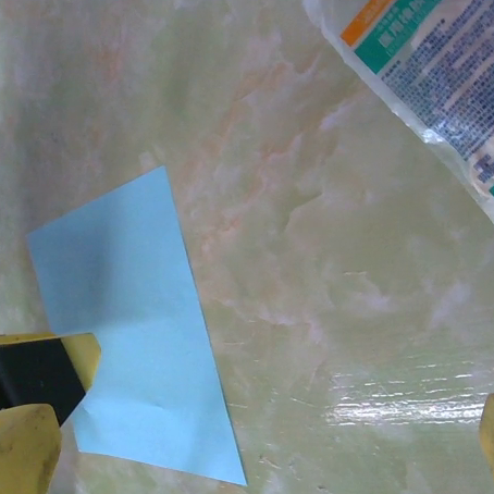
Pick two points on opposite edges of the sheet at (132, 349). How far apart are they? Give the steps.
Actual size ~ 19.6 cm
Edge pixels: (93, 200), (163, 466)
Size in pixels = sqrt((163 - 93)**2 + (466 - 200)**2) = 275 px
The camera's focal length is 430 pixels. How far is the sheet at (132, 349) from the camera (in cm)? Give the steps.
Distance from the camera = focal length * actual size / size in pixels = 430 * 19.6 / 275 = 30.6 cm
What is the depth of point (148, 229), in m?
0.27
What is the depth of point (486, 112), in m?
0.14
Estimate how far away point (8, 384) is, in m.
0.21
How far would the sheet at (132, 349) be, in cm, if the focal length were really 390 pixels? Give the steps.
Distance from the camera = focal length * actual size / size in pixels = 390 * 19.6 / 275 = 27.8 cm
